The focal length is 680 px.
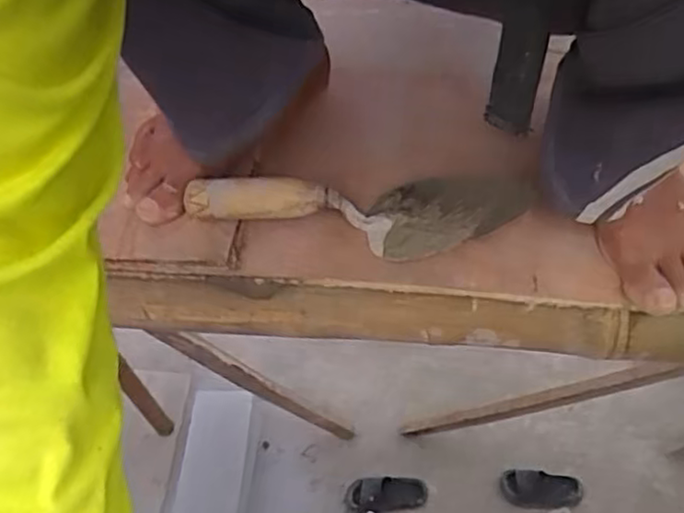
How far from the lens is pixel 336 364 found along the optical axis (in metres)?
2.644

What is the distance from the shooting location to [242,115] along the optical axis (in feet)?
1.666

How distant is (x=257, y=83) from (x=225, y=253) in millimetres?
133

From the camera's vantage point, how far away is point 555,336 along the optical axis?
52.9cm

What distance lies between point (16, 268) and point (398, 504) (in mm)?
2149

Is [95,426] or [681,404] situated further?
[681,404]

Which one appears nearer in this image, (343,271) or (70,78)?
(70,78)

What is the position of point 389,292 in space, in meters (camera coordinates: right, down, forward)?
(0.037, 0.028, 0.530)

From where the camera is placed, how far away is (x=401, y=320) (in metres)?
0.542

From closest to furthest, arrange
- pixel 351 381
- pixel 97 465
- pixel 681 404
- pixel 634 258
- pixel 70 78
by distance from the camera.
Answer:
pixel 70 78 < pixel 97 465 < pixel 634 258 < pixel 681 404 < pixel 351 381

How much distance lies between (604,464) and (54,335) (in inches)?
93.06

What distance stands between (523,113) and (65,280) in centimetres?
24.2

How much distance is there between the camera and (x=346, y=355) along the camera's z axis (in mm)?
2663

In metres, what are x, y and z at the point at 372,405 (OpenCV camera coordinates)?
(0.114, 0.555, 2.529)

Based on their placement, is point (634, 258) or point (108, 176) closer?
point (108, 176)

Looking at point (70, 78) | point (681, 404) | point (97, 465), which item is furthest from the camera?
point (681, 404)

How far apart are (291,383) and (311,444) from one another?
0.900 feet

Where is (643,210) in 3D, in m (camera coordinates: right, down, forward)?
(0.226, -0.034, 0.504)

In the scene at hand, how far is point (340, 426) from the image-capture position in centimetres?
244.7

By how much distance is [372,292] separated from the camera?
0.535 metres

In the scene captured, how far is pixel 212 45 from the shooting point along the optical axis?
0.447m

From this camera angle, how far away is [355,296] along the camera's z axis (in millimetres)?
541

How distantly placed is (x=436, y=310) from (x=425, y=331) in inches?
0.86
